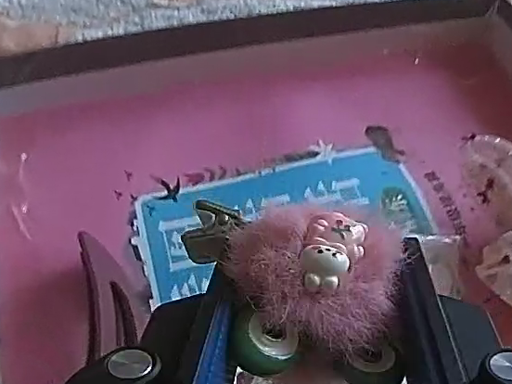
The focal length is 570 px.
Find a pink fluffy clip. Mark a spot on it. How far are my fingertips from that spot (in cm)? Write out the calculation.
Where the fingertips would meet: at (315, 270), depth ≈ 13.1 cm
Pink fluffy clip: at (315, 268), depth ≈ 9.8 cm
Ahead = object depth - fingertip depth = 9.8 - 13.1 = -3.3 cm
Right of the fingertips ≈ 0.0 cm
Down from the fingertips ≈ -0.9 cm
Total distance = sqrt(ahead^2 + right^2 + down^2) = sqrt((-3.3)^2 + 0.0^2 + (-0.9)^2) = 3.4 cm
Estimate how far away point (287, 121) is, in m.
0.278
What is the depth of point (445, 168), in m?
0.270
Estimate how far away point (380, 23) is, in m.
0.304
